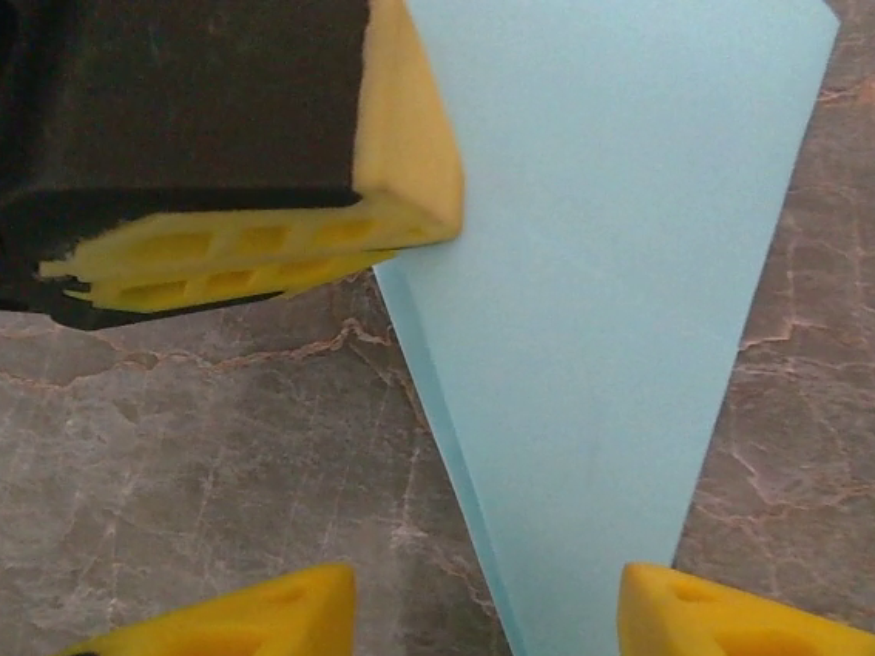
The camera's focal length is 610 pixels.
> Should the TCP slide left or right to align with the paper located at (570, 223)?
right
> What depth does the camera see the paper located at (570, 223) at, in cm? Roughly is fine. Digits only.
13
